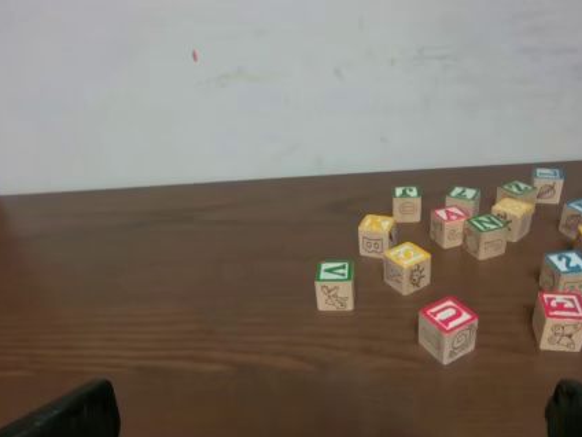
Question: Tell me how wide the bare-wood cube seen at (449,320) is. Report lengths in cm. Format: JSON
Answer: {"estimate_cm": 4.4}

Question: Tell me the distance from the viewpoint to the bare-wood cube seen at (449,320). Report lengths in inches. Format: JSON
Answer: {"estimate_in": 12.1}

